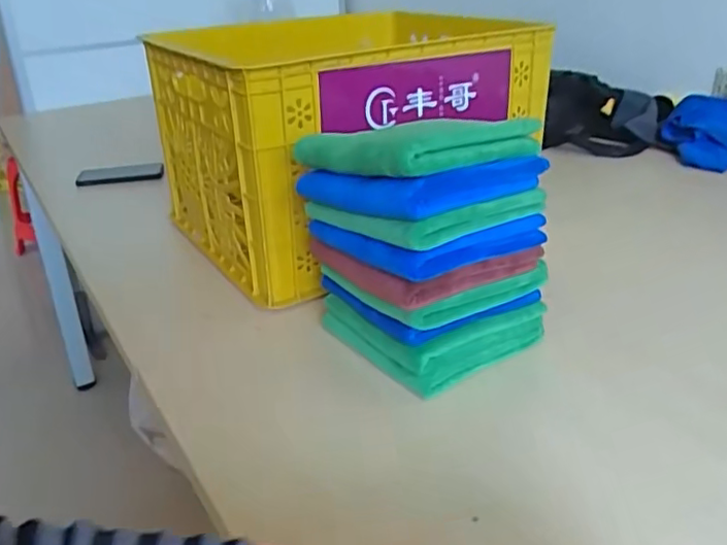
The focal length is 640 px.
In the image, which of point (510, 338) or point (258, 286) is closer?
point (510, 338)

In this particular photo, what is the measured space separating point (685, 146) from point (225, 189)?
0.949 m

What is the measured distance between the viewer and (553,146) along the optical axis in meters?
1.418

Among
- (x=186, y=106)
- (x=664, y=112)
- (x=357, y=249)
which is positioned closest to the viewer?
(x=357, y=249)

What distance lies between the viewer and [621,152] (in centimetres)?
139.9

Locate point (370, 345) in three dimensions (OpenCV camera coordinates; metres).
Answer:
(0.007, 0.076, 0.670)

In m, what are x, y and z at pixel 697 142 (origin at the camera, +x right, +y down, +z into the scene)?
(0.665, -0.260, 1.278)

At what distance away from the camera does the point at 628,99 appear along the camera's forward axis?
1.432 meters

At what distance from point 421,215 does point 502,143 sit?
4.37 inches

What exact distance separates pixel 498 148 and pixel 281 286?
34.2cm

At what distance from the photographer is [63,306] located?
7.161 ft

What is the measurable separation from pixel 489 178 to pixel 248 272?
38.1 cm

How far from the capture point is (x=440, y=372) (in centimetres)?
60.9

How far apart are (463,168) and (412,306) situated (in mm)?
129

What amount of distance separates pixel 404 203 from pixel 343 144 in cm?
11.2

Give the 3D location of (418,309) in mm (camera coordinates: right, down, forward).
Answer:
(48, 32, 570)

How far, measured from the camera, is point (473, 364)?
63.4 centimetres

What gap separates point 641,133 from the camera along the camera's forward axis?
1.425 meters

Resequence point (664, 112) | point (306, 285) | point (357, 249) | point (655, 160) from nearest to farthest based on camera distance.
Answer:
point (357, 249), point (306, 285), point (655, 160), point (664, 112)

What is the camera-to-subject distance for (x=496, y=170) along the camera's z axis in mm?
565

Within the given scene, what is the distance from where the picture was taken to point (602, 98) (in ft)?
4.851

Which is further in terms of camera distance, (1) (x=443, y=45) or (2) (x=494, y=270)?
(1) (x=443, y=45)

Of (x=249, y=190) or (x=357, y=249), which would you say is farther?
(x=249, y=190)
